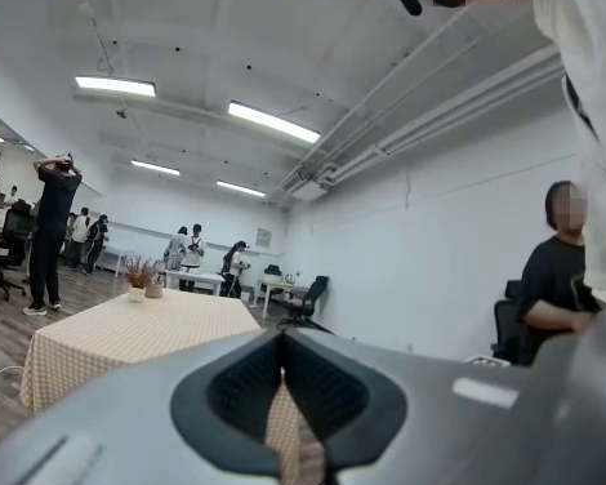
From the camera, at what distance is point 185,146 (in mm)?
3600

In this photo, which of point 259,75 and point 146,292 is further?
point 259,75

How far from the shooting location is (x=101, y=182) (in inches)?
129.97

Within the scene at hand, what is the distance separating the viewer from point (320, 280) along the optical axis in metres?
3.783

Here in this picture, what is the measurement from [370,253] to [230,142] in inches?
134.92

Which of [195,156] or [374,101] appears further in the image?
[195,156]

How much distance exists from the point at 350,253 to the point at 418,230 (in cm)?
128.6

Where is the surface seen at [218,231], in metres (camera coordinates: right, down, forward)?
(-2.427, -0.306, 5.260)

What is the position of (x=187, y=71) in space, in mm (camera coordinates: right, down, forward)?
(-1609, -2510, 1932)

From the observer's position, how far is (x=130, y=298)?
2.591ft

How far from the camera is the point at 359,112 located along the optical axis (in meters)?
2.605

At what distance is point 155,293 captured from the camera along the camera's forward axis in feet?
3.255

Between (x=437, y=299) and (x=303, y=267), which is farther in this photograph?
(x=303, y=267)

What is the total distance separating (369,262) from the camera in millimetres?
2945

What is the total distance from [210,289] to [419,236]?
5.048 m

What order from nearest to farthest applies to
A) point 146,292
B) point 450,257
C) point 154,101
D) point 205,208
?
point 146,292 → point 450,257 → point 154,101 → point 205,208

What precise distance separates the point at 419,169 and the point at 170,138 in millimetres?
4725

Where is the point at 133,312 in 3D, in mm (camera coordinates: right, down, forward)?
(-757, 337, 667)

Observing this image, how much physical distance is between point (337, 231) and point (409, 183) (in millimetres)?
1646

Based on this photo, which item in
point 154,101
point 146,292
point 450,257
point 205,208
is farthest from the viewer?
point 205,208

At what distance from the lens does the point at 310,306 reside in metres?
3.412

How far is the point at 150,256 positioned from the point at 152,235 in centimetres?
58.3

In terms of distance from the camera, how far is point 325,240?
13.544ft
